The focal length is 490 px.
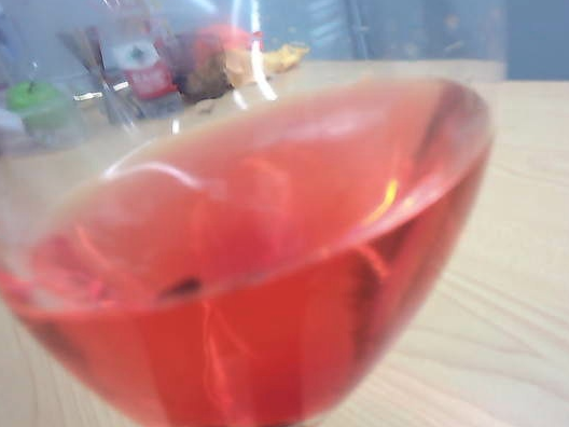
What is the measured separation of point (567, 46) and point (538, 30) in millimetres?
39

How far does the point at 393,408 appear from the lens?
21.1 centimetres

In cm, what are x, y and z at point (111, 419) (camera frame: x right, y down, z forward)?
(-8.9, 10.6, 25.8)

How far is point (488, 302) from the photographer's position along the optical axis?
0.25 m

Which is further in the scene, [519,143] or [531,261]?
[519,143]

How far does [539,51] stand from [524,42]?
2.1 centimetres

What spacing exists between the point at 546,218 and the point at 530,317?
9.9cm

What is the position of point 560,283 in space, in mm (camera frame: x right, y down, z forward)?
(145, 36, 251)

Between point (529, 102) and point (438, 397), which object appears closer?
point (438, 397)

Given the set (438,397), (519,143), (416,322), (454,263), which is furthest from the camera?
(519,143)

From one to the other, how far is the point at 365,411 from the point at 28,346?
249 mm

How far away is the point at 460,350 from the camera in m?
0.23

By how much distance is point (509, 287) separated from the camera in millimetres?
259

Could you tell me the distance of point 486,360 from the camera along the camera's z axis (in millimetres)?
220

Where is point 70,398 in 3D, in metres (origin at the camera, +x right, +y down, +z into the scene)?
(-0.120, 0.104, 0.283)

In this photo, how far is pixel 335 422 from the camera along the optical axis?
0.697 ft

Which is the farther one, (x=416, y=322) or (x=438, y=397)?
(x=416, y=322)

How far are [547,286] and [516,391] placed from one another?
0.07 metres

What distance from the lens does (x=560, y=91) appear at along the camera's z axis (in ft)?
1.69

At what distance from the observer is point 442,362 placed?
0.741 feet

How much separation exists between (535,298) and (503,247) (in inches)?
2.04

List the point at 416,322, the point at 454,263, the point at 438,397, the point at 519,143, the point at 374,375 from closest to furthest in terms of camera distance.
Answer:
the point at 438,397, the point at 374,375, the point at 416,322, the point at 454,263, the point at 519,143

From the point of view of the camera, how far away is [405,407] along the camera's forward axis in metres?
0.21
